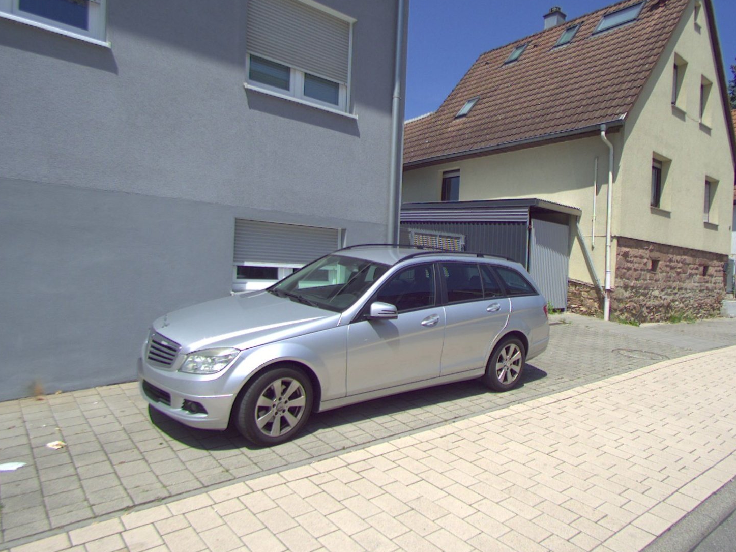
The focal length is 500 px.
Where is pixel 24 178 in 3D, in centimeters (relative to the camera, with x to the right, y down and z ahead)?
(-307, -84, 463)

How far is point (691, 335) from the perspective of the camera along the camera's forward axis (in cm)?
1000

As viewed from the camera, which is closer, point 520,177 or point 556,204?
point 556,204

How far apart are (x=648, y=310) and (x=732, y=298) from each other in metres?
6.36

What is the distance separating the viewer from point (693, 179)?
1409cm

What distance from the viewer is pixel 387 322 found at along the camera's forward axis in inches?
173

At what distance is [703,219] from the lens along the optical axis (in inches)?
578

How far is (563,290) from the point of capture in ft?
40.6

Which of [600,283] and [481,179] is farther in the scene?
[481,179]

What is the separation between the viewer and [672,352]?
793cm

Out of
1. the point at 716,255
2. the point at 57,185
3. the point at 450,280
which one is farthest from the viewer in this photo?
the point at 716,255

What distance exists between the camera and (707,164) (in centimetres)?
1468

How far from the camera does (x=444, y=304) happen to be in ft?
15.8

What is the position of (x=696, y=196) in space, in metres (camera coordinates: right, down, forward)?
(9.50, -2.21, 14.29)

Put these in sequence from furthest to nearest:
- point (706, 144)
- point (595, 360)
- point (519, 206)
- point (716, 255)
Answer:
1. point (716, 255)
2. point (706, 144)
3. point (519, 206)
4. point (595, 360)

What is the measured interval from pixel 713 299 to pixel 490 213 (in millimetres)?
8791

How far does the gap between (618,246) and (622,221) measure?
0.57m

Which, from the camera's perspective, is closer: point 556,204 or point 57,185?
point 57,185

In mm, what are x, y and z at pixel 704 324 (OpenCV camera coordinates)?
(8843, 1236, 12953)

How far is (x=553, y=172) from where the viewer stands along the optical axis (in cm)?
1304

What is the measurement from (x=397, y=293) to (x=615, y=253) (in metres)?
7.58

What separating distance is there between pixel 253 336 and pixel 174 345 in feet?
2.15

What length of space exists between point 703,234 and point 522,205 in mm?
7207
